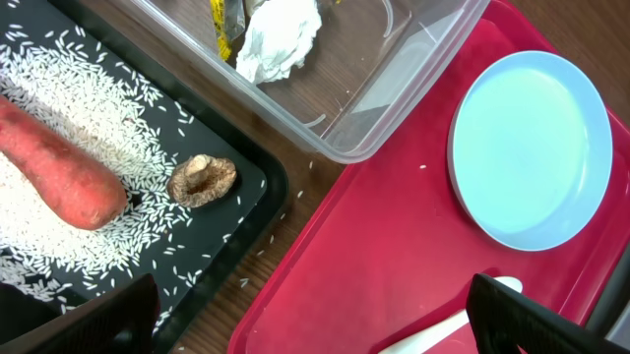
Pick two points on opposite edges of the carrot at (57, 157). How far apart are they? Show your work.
Real span: about 3.3 cm
Opposite edges: (36, 188), (69, 141)
Span in the image = sqrt((69 - 36)^2 + (188 - 141)^2) = 57 px
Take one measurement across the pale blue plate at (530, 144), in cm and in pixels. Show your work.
Real span: about 18.8 cm
Opposite edges: (530, 51), (530, 250)
Span in the image = 250 - 51 = 199 px
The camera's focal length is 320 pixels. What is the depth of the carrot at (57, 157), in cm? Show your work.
Distance = focal length * real span / span in the image = 320 * 3.3 / 57 = 18.5 cm
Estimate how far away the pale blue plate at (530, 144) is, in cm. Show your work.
Distance = focal length * real span / span in the image = 320 * 18.8 / 199 = 30.2 cm
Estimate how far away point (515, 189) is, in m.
0.31
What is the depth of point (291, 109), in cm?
25.9
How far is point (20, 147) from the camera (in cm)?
18.7
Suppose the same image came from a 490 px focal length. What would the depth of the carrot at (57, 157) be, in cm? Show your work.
Distance = focal length * real span / span in the image = 490 * 3.3 / 57 = 28.4 cm
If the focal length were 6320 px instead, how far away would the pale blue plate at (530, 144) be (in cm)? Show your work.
Distance = focal length * real span / span in the image = 6320 * 18.8 / 199 = 597.1 cm
